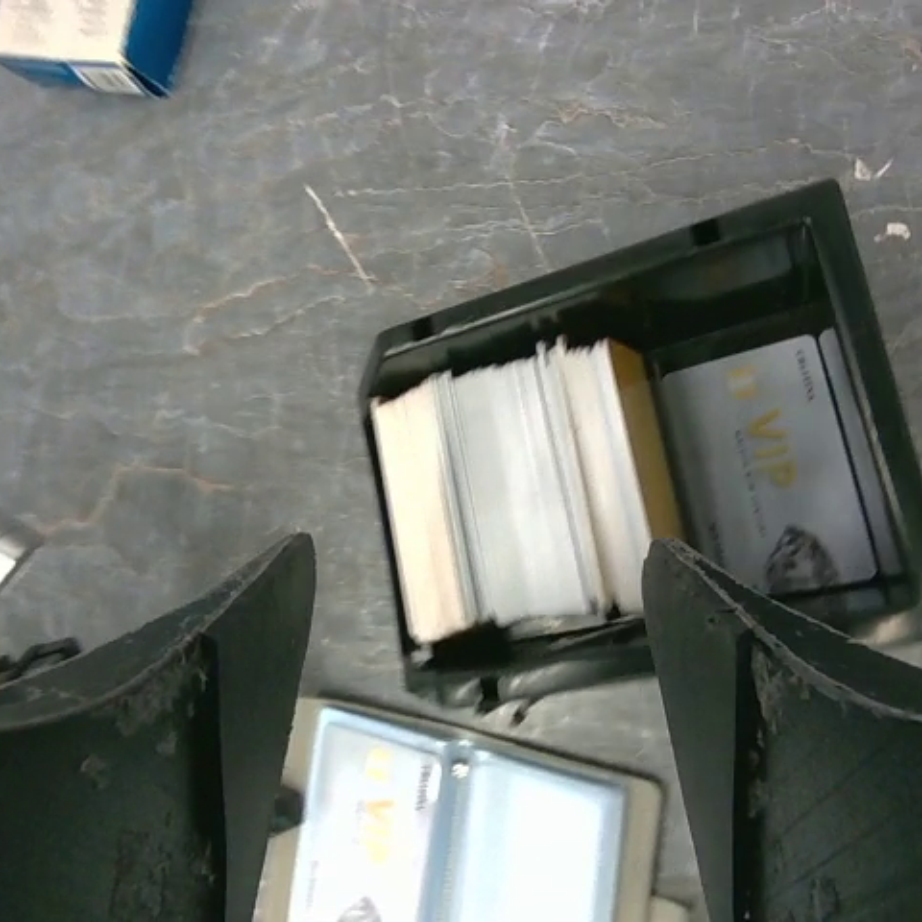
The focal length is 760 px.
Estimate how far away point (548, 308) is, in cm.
22.6
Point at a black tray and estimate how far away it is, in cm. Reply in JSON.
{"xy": [769, 269], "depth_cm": 22.1}
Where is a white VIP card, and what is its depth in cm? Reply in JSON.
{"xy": [773, 498], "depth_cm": 26.6}
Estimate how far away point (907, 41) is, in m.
0.26
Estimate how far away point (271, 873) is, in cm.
33.1
